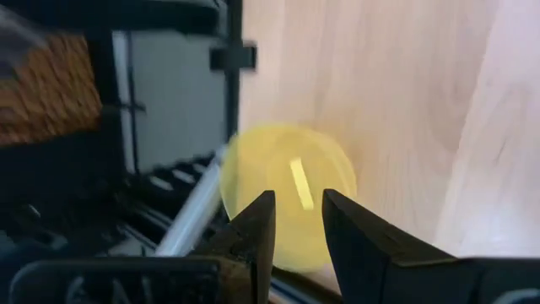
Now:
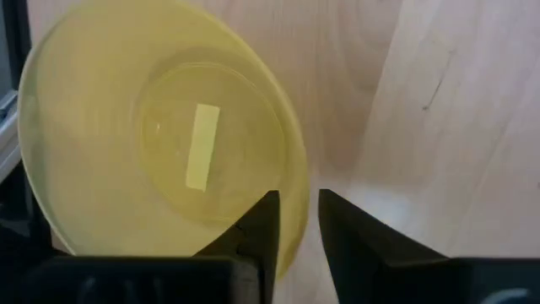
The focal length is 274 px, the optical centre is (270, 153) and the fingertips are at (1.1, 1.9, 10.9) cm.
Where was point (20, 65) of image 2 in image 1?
[228, 134]
